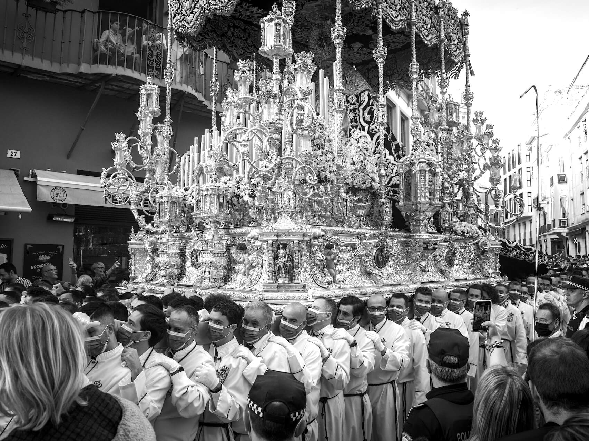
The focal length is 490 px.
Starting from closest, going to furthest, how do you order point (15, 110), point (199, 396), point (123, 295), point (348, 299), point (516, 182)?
point (199, 396), point (348, 299), point (123, 295), point (516, 182), point (15, 110)

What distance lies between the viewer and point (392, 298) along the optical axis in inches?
211

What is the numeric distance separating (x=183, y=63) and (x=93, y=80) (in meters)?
2.82

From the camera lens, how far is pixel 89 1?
15.9 metres

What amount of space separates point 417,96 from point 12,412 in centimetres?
898

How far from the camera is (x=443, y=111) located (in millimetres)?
10151

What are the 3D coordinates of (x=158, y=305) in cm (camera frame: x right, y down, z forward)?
(-140, 88, 512)

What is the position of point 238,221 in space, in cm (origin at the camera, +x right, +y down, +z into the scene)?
(-97, 1, 861)

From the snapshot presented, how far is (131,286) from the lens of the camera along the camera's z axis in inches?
385

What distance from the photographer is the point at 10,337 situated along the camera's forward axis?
178cm

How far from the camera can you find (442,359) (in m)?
2.88

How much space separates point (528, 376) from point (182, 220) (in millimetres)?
8000

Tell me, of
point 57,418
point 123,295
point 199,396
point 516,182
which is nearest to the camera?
point 57,418

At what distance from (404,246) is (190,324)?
20.1 ft

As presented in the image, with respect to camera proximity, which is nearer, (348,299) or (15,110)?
(348,299)

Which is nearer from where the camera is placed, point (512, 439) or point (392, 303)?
point (512, 439)

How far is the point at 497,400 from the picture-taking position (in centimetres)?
226

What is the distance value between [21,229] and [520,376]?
14764 mm

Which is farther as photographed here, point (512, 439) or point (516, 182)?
point (516, 182)

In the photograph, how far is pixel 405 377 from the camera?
512 centimetres

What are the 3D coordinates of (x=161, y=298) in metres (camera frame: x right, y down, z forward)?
(-1.74, 1.02, 6.48)

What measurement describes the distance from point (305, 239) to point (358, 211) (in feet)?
6.48

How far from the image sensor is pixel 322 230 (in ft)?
24.2
